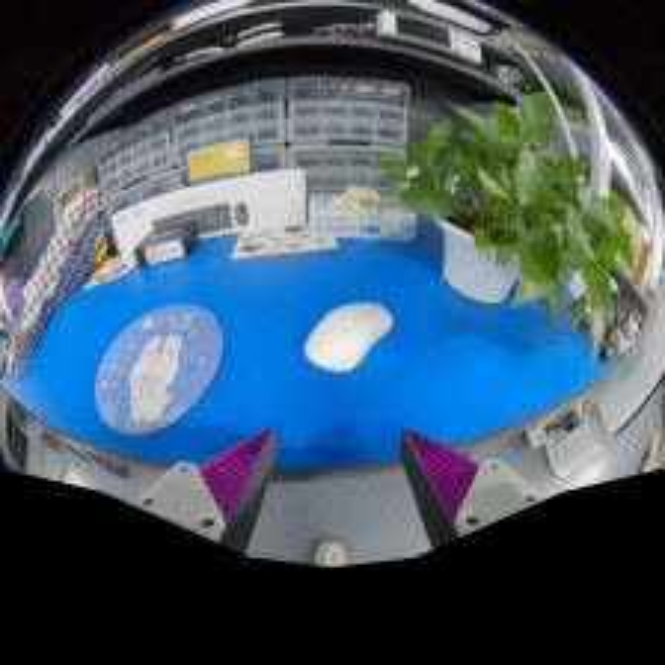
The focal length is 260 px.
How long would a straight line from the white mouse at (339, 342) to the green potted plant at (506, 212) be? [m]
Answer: 0.258
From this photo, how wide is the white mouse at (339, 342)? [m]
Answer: 0.055
